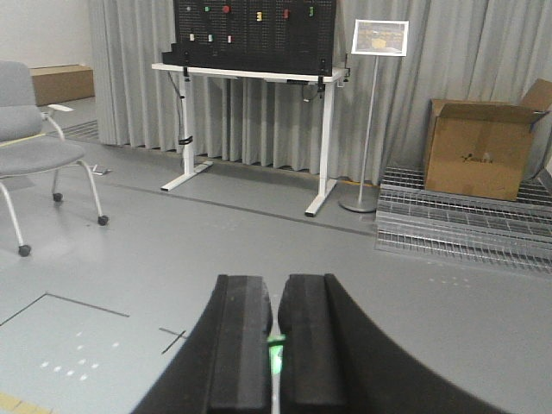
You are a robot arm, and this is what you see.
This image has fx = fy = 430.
Q1. Which is at a greater distance from the camera, the green spoon near (274, 354) or pixel (427, 192)?
A1. pixel (427, 192)

Q2. Depth estimate for pixel (536, 218), please. Report lengths in m.
A2. approximately 2.34 meters

Q3. Pixel (455, 147) vs pixel (119, 58), which is nearer the lens?
A3. pixel (455, 147)

Q4. Can you tell if pixel (503, 81) is more than 7 meters away from the camera?
A4. no

